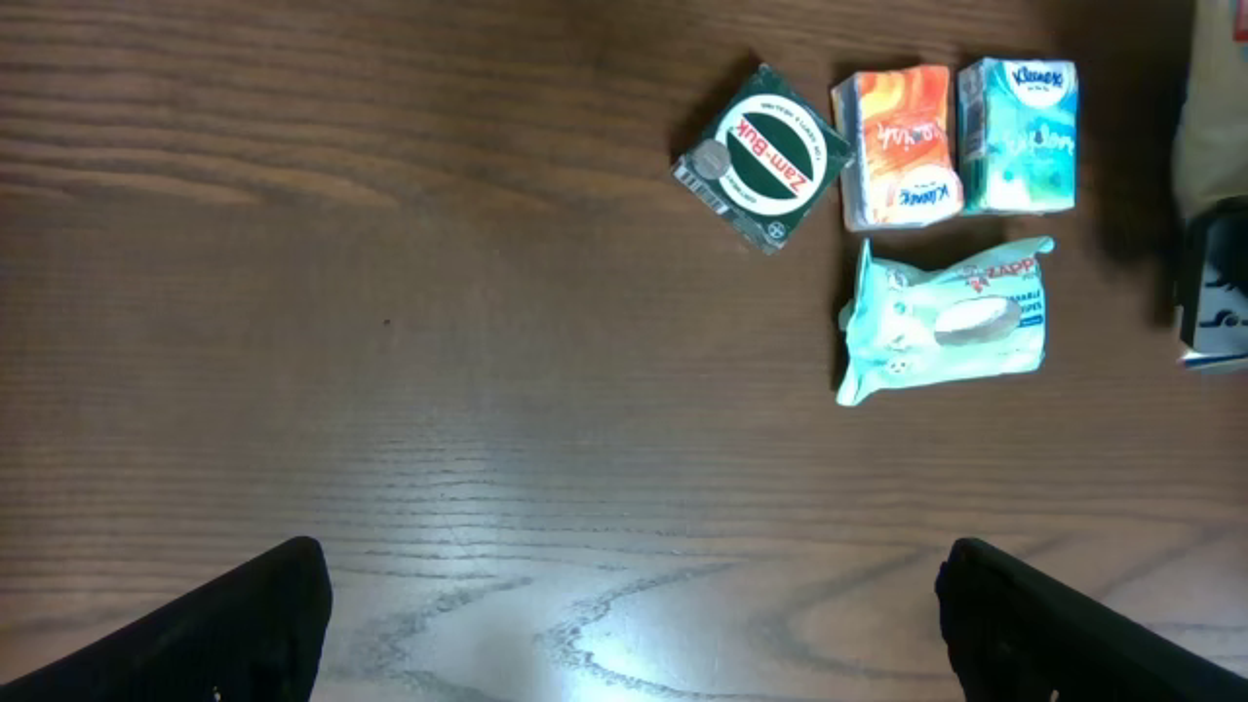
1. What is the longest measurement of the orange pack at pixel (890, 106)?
7.2cm
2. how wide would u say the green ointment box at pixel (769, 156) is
6.0cm
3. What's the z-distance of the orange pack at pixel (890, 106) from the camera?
29.7cm
